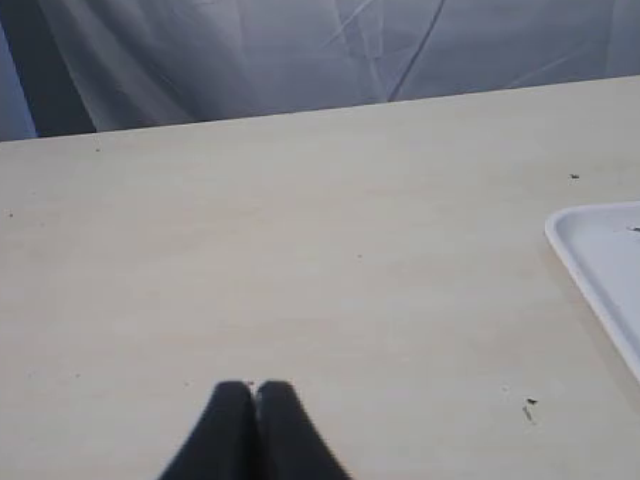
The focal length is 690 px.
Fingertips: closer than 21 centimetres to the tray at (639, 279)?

No

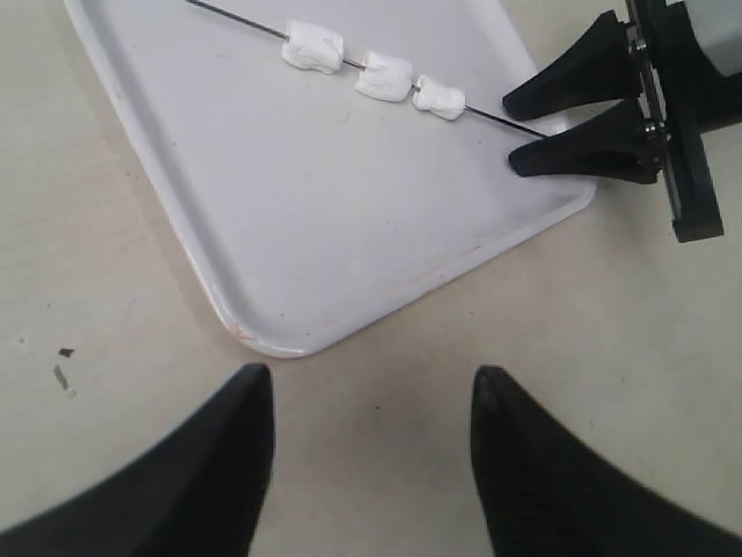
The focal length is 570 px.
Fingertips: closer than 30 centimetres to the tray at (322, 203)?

Yes

